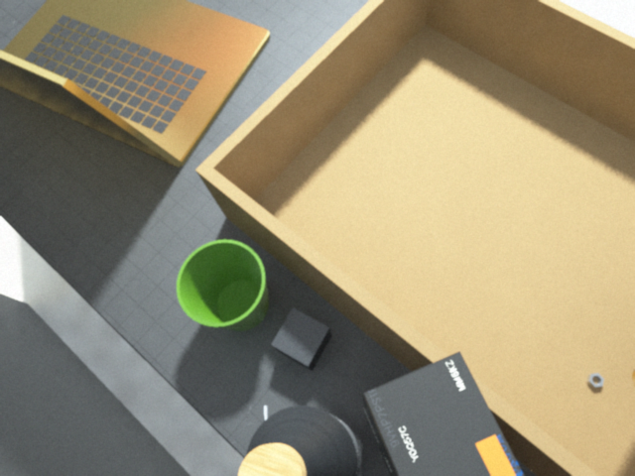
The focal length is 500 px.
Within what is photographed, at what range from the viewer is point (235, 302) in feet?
1.87

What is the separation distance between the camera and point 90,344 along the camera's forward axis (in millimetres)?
1487

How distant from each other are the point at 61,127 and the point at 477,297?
59.3cm

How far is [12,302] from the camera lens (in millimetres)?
1442

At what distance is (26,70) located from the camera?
1.452 ft

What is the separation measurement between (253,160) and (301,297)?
0.17m

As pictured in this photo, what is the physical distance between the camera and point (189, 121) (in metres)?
0.66

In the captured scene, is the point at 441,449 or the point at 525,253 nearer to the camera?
the point at 441,449

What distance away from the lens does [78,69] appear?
711 mm

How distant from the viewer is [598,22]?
0.53 m

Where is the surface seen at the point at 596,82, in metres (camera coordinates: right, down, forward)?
(0.322, -0.179, 0.574)

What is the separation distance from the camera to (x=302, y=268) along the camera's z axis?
511 mm

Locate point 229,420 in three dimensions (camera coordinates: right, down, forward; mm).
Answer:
(-93, 194, 528)

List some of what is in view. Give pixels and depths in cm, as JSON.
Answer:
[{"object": "laptop", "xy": [133, 67], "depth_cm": 70.3}, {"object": "block", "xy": [302, 339], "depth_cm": 50.9}, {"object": "cup", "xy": [223, 286], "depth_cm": 57.5}]

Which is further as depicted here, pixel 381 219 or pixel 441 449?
pixel 381 219

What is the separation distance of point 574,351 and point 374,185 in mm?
285

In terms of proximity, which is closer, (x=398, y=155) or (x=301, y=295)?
(x=301, y=295)

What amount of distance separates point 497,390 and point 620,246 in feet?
0.71
